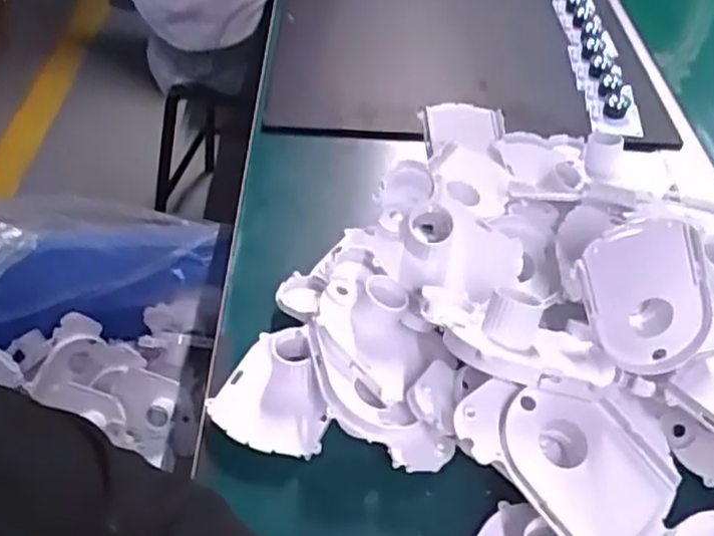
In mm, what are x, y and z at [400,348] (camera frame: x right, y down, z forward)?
(25, 46, 418)

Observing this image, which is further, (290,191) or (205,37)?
(205,37)

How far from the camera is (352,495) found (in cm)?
39.1

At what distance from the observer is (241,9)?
3.497 ft

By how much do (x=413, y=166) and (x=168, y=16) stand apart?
707mm

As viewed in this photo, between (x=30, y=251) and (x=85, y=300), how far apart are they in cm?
7.8

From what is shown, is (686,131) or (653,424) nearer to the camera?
(653,424)

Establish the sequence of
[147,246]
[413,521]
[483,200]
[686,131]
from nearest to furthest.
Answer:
[413,521]
[483,200]
[686,131]
[147,246]

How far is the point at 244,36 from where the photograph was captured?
111.5cm

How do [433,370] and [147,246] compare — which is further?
[147,246]

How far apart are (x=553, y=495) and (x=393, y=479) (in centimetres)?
9.1

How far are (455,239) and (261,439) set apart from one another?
6.09 inches

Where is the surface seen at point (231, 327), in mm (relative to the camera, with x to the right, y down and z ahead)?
(-80, 38, 467)

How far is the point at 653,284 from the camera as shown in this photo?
38.2 centimetres

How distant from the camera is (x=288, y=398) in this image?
419 mm

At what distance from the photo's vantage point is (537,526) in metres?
0.351

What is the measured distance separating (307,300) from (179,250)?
11.87 inches

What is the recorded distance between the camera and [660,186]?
0.551m

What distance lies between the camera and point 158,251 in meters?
0.746

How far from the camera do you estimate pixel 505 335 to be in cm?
37.6

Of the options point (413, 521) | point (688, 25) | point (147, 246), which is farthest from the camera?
point (688, 25)

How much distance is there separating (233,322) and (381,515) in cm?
15.7

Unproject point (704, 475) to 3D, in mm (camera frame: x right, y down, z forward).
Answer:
(189, 113, 394)
